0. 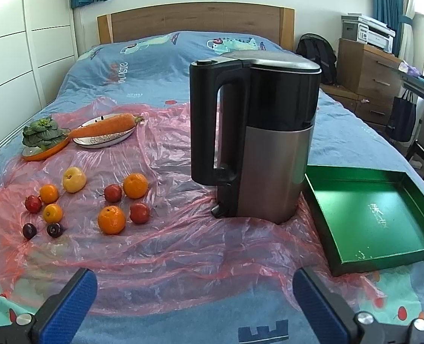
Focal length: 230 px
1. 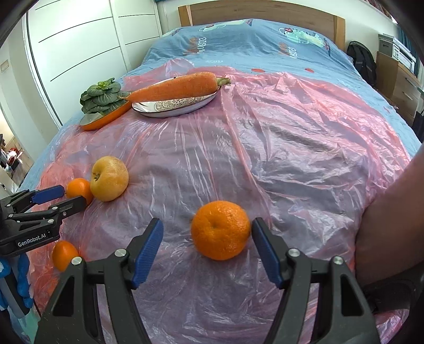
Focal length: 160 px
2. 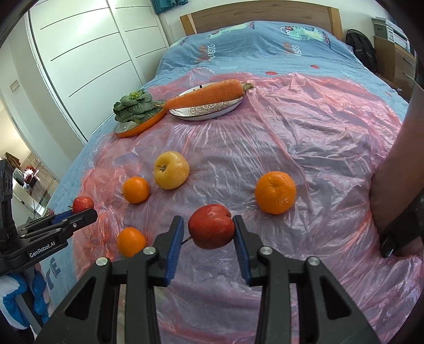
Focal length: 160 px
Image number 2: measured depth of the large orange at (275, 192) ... 14.8 centimetres
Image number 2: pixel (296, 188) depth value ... 16.4 centimetres
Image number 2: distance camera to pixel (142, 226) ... 19.6 centimetres
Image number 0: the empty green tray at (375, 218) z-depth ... 34.1 centimetres
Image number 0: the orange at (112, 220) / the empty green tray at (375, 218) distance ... 45.2 centimetres
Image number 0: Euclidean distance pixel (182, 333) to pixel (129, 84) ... 113.1 centimetres
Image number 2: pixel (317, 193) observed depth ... 15.0 centimetres
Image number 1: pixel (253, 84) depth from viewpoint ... 30.1 centimetres
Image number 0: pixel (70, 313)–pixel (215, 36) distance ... 156.1 centimetres
